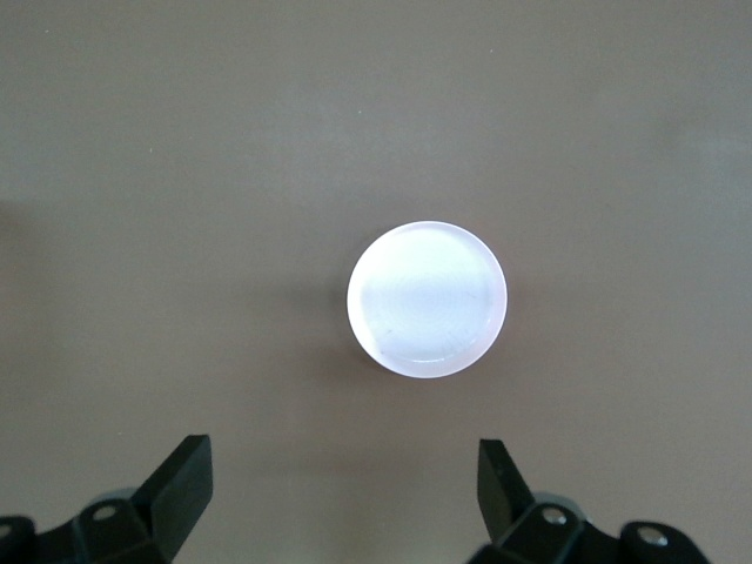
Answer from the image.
The plate is roughly 0.185 meters across.
The plate is at a depth of 0.542 meters.
